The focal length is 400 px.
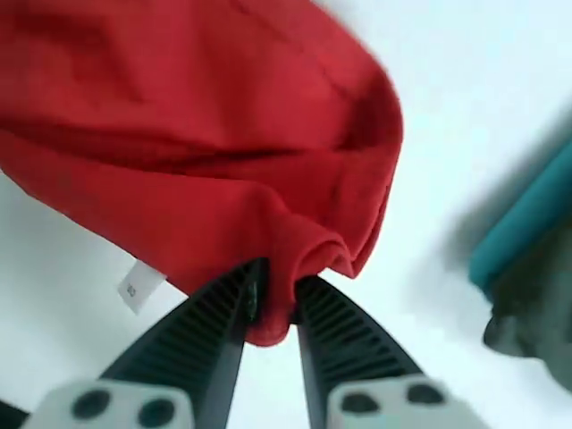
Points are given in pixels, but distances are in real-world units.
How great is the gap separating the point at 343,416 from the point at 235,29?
0.155 meters

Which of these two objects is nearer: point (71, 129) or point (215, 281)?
point (215, 281)

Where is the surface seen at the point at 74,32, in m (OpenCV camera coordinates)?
(-0.091, -0.076, 0.168)

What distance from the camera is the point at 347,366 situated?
0.282ft

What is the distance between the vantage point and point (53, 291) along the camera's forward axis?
22.8 cm

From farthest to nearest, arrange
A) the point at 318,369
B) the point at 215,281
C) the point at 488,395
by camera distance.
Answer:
the point at 488,395 > the point at 215,281 > the point at 318,369

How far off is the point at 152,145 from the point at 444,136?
135 millimetres

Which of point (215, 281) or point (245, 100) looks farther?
point (245, 100)

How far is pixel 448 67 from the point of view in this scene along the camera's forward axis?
0.591ft

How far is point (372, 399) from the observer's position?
0.242 feet

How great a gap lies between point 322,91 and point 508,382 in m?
0.207

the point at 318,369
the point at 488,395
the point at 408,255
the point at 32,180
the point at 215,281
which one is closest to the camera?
the point at 318,369

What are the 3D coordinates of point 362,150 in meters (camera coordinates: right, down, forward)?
(0.031, -0.029, 0.184)

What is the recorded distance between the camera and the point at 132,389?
0.074 m

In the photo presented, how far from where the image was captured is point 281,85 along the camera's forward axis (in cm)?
17.6

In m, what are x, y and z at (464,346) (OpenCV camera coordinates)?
(0.099, 0.077, 0.236)

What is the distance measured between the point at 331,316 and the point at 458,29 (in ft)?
0.466

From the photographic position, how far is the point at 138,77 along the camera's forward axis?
6.80 inches

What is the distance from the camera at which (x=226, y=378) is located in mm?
97

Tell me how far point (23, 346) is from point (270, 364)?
5.89 inches

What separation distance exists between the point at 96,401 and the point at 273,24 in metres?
0.152

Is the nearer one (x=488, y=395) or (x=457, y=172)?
(x=457, y=172)

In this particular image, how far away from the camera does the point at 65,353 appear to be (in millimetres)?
245
